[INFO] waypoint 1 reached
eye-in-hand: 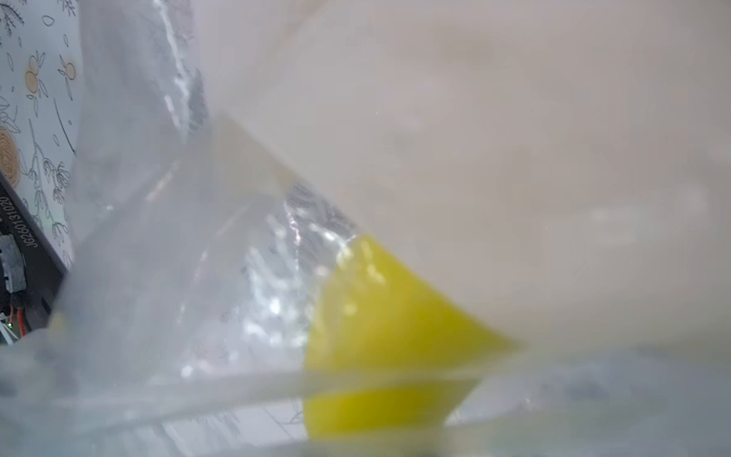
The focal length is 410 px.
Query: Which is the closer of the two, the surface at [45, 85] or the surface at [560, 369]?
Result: surface at [560, 369]
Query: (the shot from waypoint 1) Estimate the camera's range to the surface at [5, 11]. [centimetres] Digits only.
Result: 22.9
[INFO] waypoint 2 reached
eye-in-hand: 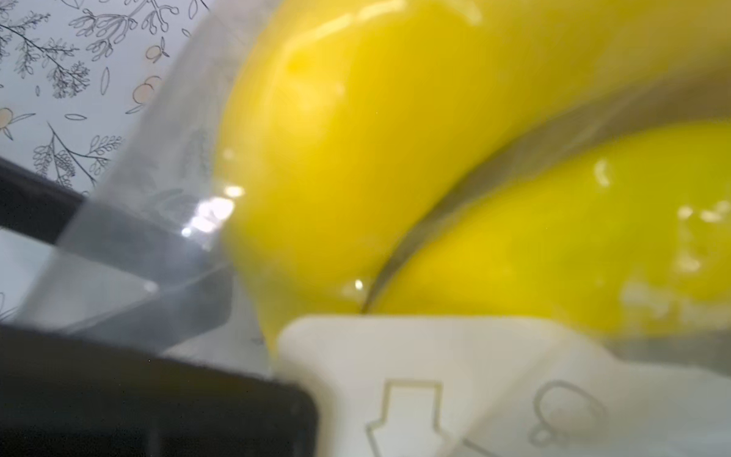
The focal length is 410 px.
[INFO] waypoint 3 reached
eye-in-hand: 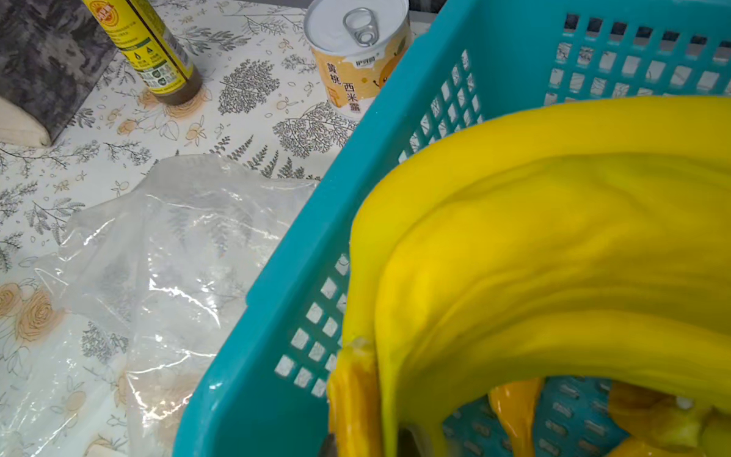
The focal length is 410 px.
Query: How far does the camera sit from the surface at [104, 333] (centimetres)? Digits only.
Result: 27.8
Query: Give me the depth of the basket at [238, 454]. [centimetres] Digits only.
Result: 13.5
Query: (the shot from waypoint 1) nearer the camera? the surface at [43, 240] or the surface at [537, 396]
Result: surface at [537, 396]
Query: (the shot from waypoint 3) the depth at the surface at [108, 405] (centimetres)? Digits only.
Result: 25.4
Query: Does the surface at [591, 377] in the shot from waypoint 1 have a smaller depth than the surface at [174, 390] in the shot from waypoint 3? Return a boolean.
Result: true
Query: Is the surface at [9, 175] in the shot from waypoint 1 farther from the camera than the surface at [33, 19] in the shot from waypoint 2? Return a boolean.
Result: true
